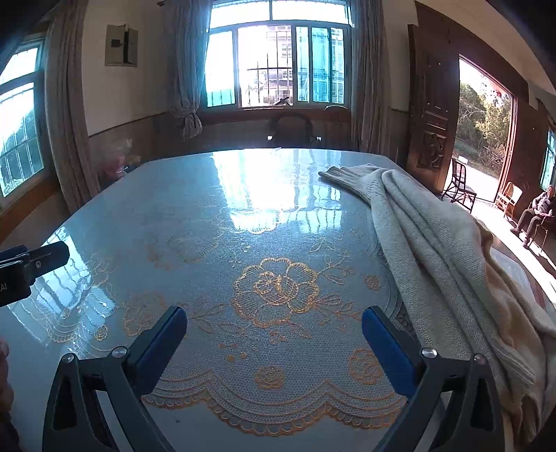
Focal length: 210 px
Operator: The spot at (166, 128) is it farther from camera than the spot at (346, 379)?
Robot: Yes.
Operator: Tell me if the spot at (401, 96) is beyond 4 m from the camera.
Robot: No.
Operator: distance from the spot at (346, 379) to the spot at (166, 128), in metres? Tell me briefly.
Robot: 3.09 m
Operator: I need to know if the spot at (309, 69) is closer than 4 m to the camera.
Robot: Yes.
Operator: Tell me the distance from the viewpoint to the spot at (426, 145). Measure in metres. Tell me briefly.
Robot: Maybe 2.17 m.
